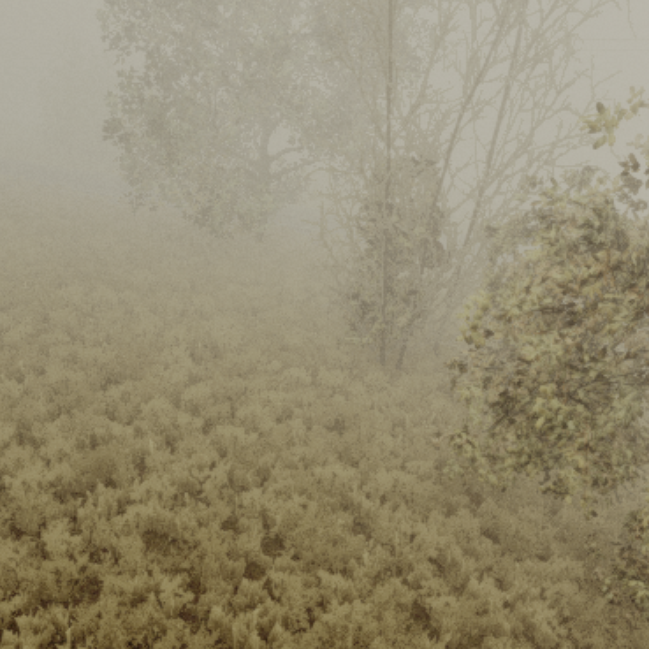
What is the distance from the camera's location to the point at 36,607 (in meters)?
5.51

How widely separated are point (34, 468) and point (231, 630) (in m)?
3.37

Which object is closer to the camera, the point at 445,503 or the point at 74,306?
the point at 445,503

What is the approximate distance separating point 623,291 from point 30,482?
278 inches

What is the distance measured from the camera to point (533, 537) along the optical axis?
7.22 meters

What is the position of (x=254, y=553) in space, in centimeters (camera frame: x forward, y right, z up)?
(653, -86, -281)

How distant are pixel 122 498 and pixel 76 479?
30.5 inches

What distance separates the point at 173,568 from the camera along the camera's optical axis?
6019 millimetres

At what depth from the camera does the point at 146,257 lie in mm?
17781

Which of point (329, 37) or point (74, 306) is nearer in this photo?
point (74, 306)

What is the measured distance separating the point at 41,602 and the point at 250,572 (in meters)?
2.34

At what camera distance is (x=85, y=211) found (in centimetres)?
2313

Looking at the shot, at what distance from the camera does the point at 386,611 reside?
582 centimetres

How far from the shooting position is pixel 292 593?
225 inches

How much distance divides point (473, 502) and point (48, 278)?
12.2 m

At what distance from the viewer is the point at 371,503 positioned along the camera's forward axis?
7.73 meters

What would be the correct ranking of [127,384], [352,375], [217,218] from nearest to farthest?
[127,384] < [352,375] < [217,218]

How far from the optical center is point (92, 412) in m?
8.78

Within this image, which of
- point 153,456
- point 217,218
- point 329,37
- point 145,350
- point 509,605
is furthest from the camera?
point 217,218

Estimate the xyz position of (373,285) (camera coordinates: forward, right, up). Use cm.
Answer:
(1173, 98, 71)

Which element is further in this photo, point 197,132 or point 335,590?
point 197,132
